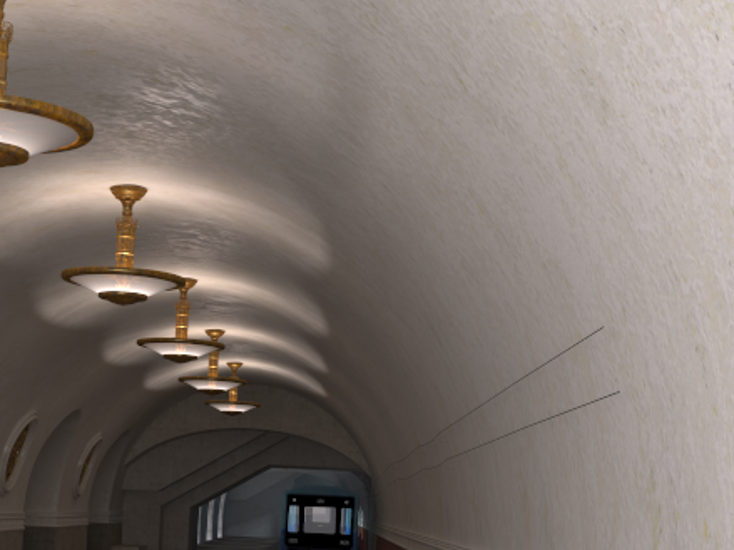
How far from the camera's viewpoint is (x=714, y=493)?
4.33 metres

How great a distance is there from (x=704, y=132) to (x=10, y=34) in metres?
4.46

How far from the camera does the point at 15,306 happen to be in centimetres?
1540

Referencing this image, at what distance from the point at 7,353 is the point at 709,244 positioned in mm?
13828

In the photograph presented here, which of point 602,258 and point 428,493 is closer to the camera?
point 602,258

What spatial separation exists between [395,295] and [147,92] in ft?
8.76

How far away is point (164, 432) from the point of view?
30.9 meters

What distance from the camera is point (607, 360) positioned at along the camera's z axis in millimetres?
5514

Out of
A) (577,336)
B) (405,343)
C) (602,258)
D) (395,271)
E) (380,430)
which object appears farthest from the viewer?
(380,430)

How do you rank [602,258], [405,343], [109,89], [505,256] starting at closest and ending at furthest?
1. [602,258]
2. [505,256]
3. [109,89]
4. [405,343]

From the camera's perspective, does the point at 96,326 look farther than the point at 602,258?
Yes

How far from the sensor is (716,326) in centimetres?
406

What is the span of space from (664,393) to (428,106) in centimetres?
197

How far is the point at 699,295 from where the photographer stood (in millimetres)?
4154

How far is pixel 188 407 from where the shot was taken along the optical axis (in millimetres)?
30961

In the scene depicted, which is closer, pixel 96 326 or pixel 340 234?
pixel 340 234

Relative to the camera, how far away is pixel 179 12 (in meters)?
7.42

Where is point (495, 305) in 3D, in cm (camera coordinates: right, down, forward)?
(65, 16, 754)

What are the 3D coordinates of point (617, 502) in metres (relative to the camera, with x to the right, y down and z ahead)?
(0.97, 0.88, 5.74)

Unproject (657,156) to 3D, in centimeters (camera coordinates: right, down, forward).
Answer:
(79, -32, 410)

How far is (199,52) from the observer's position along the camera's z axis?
801 centimetres

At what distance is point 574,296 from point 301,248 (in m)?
6.95

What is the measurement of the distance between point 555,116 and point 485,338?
141 inches
